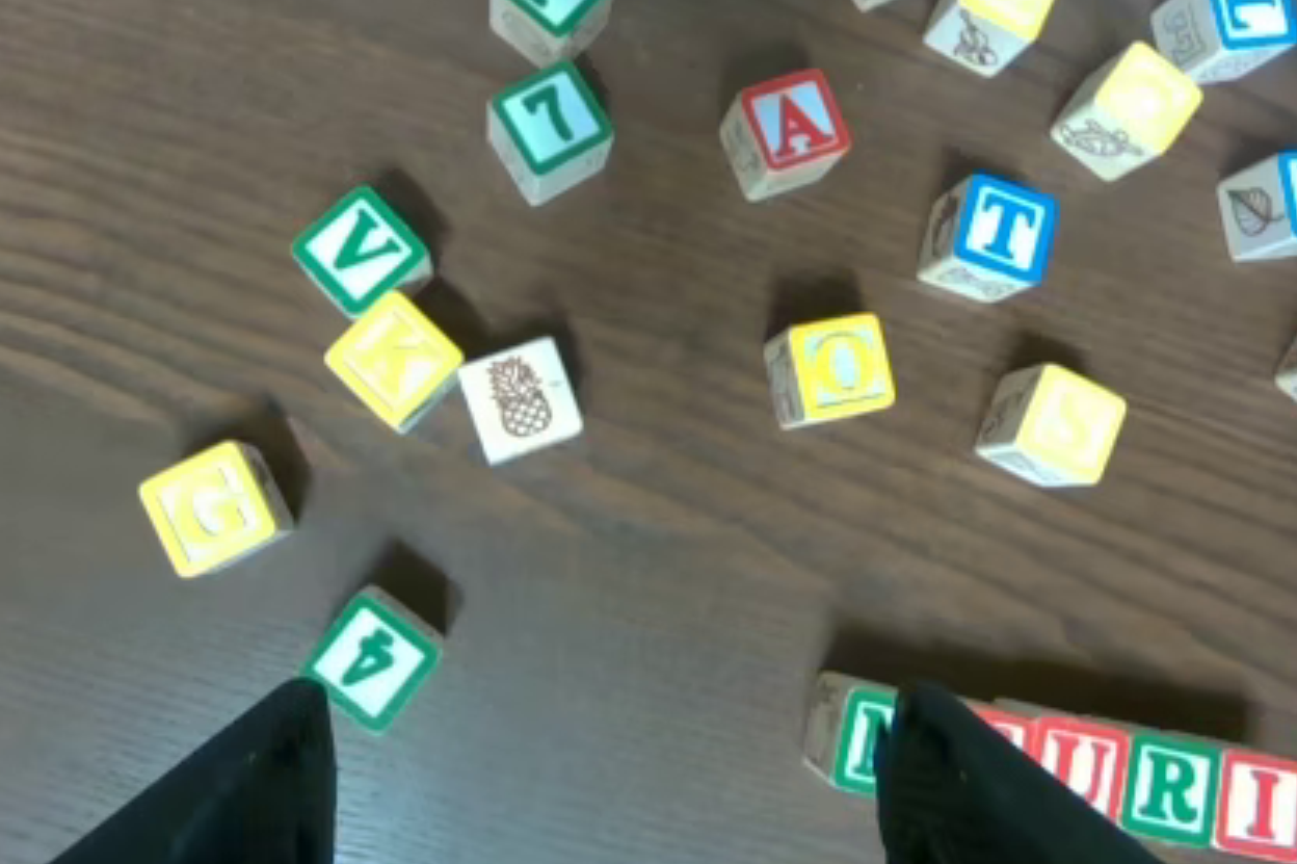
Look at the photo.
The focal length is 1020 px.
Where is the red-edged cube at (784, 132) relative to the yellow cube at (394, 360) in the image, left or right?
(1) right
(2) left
1
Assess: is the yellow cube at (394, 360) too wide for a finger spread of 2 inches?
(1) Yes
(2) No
2
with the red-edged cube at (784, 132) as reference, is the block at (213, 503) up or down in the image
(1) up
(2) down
2
